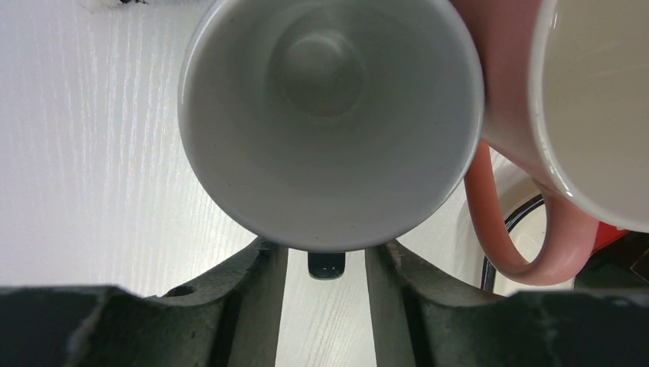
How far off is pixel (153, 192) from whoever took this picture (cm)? 17.3 centimeters.
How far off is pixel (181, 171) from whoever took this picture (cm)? 16.9 centimeters.
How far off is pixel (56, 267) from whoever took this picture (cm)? 19.1 centimeters.
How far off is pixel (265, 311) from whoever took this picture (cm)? 9.0 centimeters.
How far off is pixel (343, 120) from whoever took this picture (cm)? 13.2 centimeters.
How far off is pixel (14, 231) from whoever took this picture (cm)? 18.0 centimeters.
